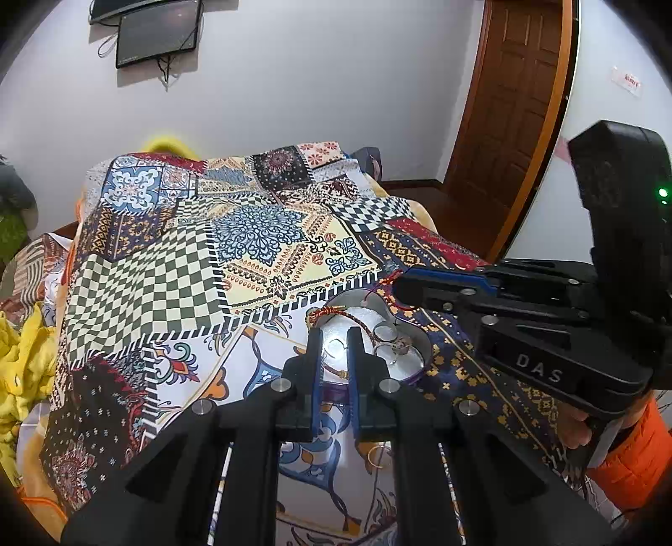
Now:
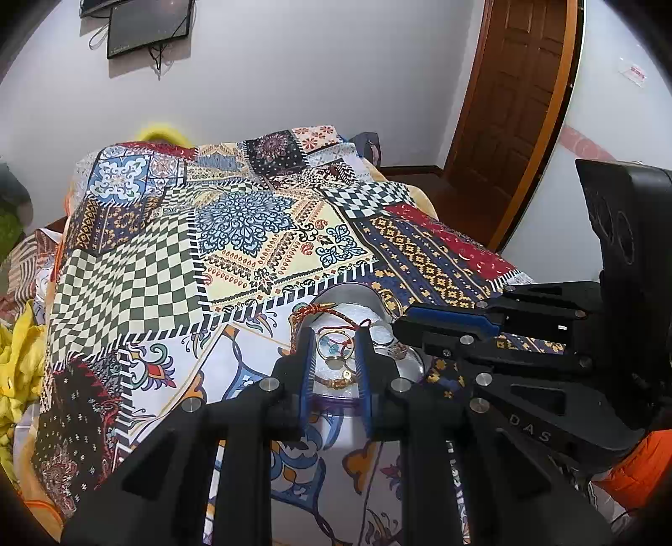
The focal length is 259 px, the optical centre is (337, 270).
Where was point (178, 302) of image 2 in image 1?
[199, 305]
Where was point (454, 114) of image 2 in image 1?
[453, 128]
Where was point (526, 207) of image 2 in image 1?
[524, 219]
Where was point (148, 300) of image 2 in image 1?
[170, 303]
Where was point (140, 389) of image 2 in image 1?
[165, 384]
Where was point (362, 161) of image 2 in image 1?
[364, 177]
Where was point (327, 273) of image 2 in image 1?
[336, 281]
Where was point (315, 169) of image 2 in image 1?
[320, 184]
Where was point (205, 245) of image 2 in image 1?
[223, 254]
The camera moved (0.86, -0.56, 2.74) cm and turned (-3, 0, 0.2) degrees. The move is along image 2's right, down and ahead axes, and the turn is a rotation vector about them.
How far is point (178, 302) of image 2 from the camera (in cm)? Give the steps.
Same point in image 1: (199, 305)
Lens distortion: too large to triangulate
Depth ≈ 20.4 cm
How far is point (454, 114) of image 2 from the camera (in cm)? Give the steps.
Same point in image 1: (453, 128)
Lens distortion: too large to triangulate
Depth ≈ 163.9 cm
